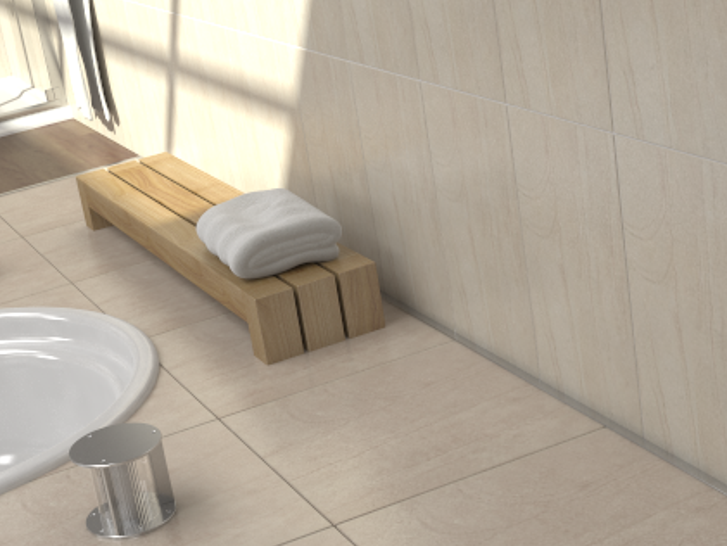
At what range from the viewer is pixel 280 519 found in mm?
2372

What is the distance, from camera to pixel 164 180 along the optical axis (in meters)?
3.84

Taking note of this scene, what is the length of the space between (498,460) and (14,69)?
3321mm

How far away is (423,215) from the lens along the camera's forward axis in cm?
295

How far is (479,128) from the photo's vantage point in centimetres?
265

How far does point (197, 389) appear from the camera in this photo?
2904 mm

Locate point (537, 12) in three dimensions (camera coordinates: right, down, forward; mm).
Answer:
(265, -397, 2377)

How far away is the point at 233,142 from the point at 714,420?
188cm

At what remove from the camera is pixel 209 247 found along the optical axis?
3150 mm

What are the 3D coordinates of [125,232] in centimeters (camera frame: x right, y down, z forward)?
(-58, -10, 370)

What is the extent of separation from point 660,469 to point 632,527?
0.18 meters

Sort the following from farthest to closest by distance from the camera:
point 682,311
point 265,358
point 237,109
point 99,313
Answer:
point 237,109 > point 99,313 > point 265,358 > point 682,311

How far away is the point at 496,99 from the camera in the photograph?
2.57 metres

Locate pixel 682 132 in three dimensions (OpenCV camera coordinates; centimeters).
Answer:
(43, -19, 213)

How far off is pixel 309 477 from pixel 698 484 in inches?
24.2

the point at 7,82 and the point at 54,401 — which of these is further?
the point at 7,82

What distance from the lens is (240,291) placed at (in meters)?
2.98

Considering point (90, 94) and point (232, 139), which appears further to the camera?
point (90, 94)

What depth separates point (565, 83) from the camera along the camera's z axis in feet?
7.75

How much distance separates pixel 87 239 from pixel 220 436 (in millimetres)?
1397

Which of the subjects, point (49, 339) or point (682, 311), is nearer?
point (682, 311)

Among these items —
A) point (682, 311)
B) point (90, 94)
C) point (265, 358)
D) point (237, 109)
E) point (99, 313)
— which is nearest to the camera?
point (682, 311)

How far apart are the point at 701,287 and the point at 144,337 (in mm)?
1343
